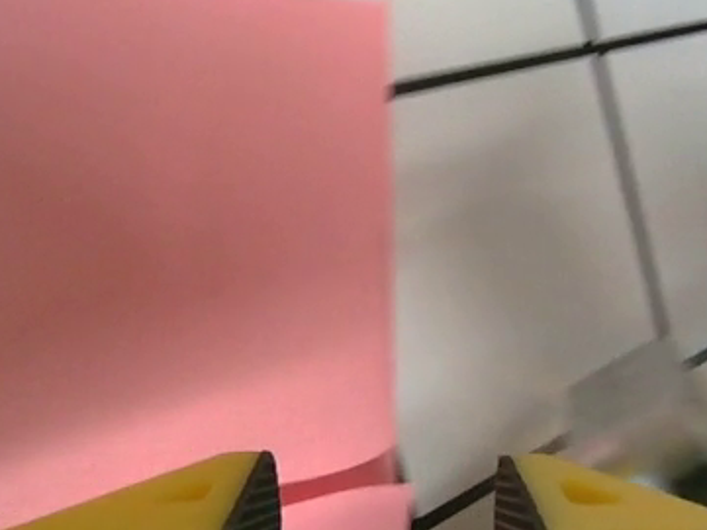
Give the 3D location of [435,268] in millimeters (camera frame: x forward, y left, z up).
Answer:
(189, -20, -1)

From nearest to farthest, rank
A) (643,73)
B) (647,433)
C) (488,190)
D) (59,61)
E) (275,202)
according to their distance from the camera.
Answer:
(647,433) < (59,61) < (275,202) < (488,190) < (643,73)

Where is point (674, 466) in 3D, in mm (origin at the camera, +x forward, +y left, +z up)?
(120, -49, -31)

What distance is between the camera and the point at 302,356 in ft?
0.558

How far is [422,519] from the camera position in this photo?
0.185 m

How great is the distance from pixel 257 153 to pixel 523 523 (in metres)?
0.105

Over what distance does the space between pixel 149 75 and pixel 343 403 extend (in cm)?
8.2

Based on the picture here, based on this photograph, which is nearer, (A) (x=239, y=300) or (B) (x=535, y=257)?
(A) (x=239, y=300)

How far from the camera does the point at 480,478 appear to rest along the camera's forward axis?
194 millimetres

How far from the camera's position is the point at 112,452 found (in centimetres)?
15.0

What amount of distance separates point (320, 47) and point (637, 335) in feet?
0.410

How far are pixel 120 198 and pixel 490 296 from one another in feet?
0.311

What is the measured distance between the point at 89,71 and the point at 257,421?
0.256ft

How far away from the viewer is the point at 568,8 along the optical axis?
0.703 feet

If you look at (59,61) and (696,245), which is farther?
(696,245)

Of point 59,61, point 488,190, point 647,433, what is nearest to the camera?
point 647,433

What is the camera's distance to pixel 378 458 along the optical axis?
0.179 metres

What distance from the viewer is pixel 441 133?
19.0 cm

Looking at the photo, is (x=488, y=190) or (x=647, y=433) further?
(x=488, y=190)

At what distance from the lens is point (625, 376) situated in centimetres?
14.7

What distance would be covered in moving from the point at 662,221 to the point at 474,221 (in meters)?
0.073

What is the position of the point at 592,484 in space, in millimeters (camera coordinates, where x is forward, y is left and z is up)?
(81, -25, -23)

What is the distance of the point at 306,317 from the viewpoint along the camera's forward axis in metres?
0.171
